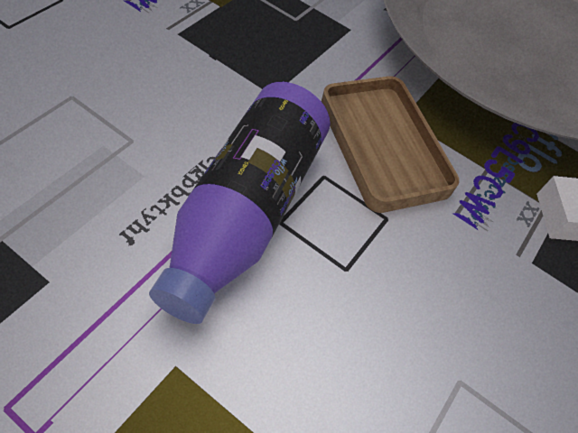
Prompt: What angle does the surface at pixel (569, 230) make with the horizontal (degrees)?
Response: 90

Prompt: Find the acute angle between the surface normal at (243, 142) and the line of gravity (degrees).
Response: 24

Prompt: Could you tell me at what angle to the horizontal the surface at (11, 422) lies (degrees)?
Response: 0

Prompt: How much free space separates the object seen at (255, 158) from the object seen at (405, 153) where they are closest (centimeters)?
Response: 1.6

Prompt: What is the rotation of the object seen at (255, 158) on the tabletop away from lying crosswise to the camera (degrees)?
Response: 67

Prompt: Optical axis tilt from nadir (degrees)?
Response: 33

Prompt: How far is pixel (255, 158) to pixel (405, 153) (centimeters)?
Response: 12.8

